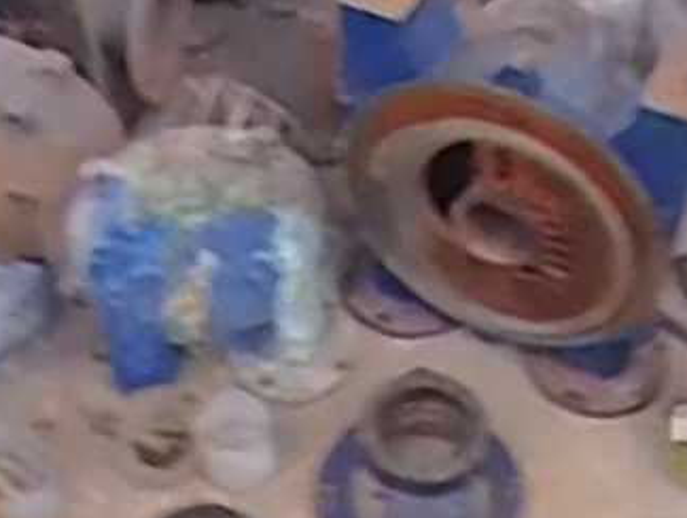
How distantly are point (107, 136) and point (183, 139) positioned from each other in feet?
0.61

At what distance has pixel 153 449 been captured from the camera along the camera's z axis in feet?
5.49

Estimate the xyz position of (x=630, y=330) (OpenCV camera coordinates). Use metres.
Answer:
(0.352, 0.087, 1.698)

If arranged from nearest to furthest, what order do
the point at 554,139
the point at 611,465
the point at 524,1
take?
the point at 554,139 → the point at 611,465 → the point at 524,1

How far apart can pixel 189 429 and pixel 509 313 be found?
0.41 metres

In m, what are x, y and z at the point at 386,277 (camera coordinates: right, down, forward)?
(0.055, 0.023, 1.769)

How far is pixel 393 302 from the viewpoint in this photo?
5.836 ft

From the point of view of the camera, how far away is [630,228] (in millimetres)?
1549

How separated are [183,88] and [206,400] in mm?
419

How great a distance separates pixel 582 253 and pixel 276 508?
463mm

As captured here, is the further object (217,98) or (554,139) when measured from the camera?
(217,98)

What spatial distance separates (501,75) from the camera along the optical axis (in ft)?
4.89

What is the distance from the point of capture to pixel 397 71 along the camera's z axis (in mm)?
1526

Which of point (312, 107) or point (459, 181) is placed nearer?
point (459, 181)

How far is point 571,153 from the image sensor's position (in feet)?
4.95

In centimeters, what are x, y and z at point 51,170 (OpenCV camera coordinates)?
(-35.2, -10.7, 171.9)

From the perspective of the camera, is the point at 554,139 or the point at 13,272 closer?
the point at 554,139

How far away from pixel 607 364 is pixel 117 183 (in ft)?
2.10

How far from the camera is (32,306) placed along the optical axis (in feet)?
5.84

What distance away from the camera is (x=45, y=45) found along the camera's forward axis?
1659mm

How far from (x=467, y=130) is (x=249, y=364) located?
0.43m

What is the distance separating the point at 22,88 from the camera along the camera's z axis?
1.67 meters

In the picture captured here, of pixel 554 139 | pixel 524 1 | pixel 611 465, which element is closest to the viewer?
pixel 554 139
